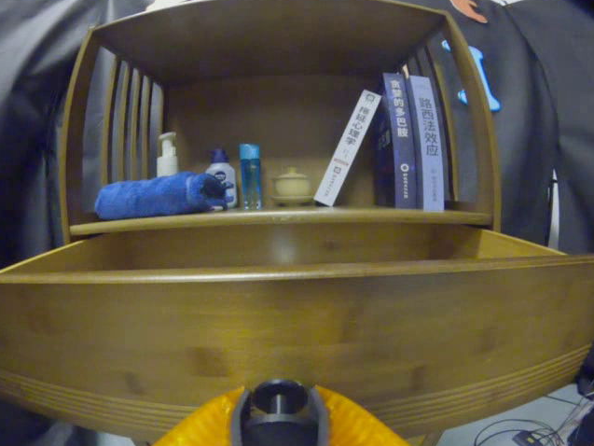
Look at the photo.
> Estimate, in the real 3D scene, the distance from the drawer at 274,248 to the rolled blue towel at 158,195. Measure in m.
0.175 m.
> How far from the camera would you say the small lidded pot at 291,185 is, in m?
0.562 m.
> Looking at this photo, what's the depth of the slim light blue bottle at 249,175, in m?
0.582 m.
